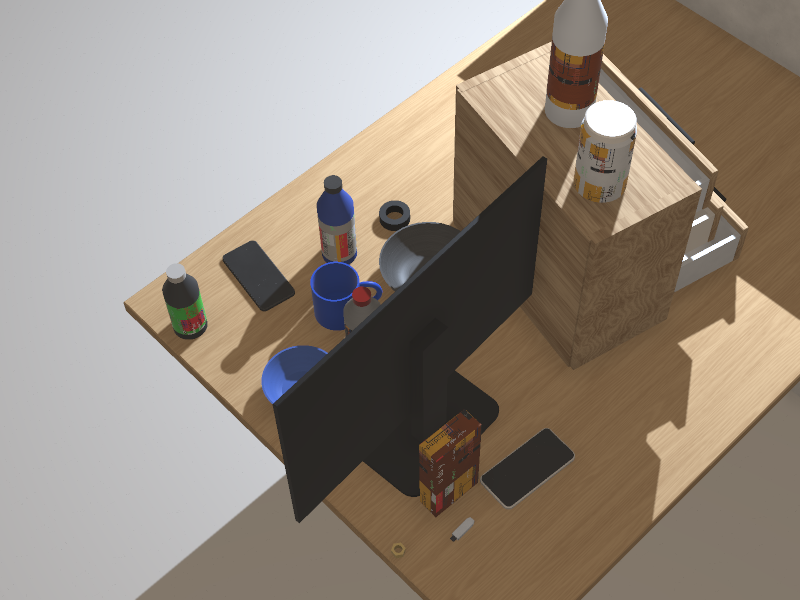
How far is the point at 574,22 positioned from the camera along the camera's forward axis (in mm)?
1787

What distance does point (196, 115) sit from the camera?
366.5 cm

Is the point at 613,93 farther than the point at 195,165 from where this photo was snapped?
No

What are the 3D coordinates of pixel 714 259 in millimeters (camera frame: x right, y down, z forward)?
(529, -68, 2152)

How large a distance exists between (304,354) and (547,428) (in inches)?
16.26

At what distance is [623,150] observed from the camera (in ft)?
5.80

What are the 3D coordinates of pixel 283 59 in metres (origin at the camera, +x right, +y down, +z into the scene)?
(-0.345, -0.712, 3.788)

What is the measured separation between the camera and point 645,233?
1.88 meters

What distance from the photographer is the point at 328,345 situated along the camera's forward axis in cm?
213.5

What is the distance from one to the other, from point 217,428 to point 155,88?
116.6 centimetres

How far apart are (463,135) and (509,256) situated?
0.820ft

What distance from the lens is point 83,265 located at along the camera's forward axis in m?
3.36

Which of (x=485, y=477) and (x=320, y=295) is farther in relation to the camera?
(x=320, y=295)

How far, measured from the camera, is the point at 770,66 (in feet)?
8.16

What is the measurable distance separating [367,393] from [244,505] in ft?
4.12

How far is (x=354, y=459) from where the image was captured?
1.90 m

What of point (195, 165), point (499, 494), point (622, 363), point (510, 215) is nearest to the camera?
point (510, 215)
